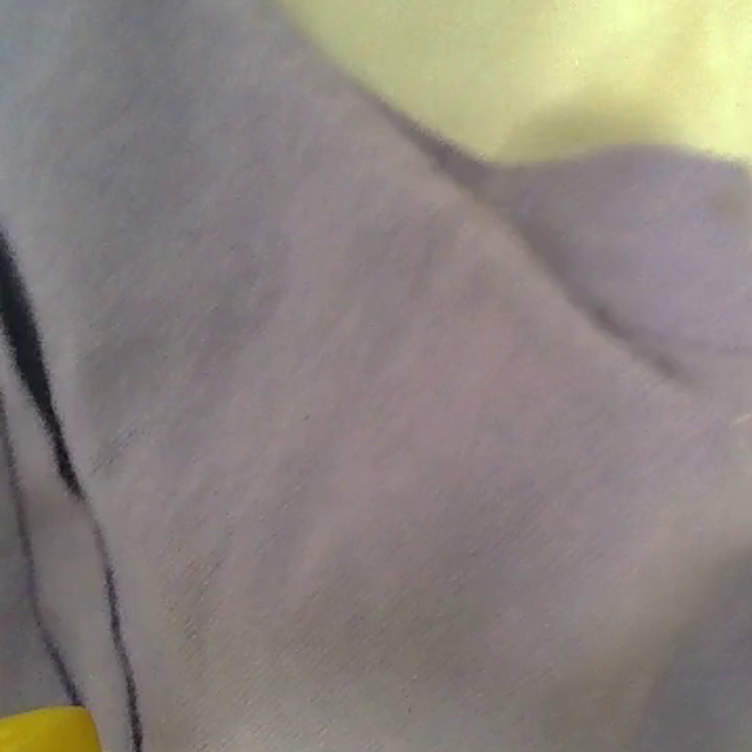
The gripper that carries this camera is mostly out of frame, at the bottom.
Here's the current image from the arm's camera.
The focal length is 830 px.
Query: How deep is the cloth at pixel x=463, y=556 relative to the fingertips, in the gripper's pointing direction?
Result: It's 7 mm.
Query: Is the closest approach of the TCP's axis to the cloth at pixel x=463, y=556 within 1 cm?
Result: no
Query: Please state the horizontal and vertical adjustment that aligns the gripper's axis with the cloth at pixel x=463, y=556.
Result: You'd move 1 mm to the right and 22 mm up.
